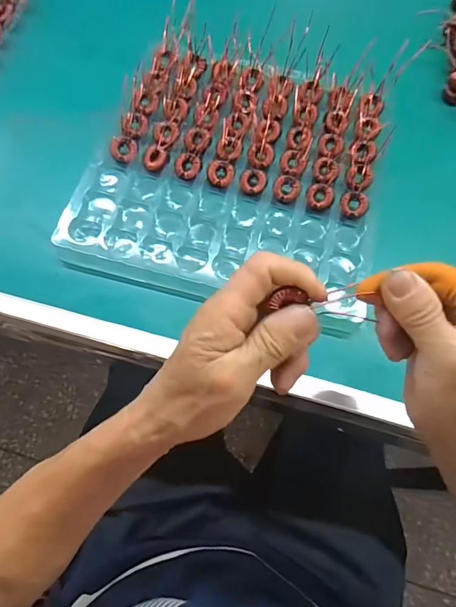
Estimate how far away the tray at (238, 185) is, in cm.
40.8
